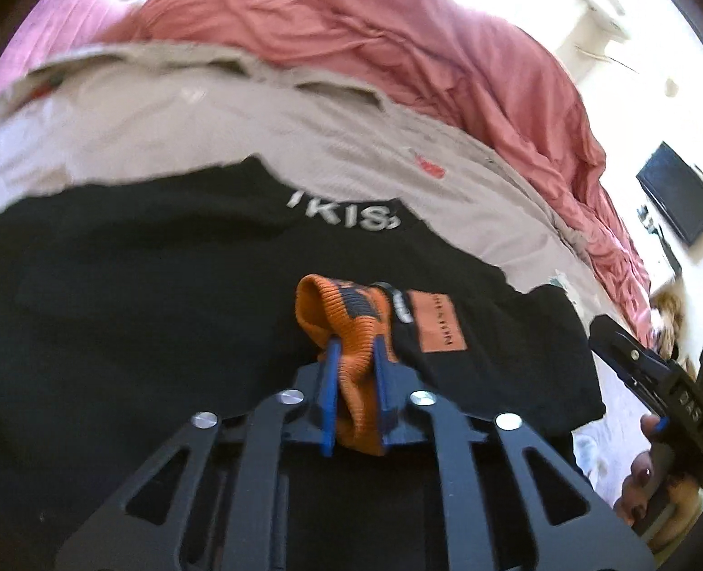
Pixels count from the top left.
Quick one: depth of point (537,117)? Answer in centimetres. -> 48.0 cm
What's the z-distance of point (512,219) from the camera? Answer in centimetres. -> 39.7 cm
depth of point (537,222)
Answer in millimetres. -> 479 mm
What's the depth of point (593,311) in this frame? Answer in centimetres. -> 37.7 cm
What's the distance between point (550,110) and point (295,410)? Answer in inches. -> 31.3 in
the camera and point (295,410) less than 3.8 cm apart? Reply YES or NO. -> NO
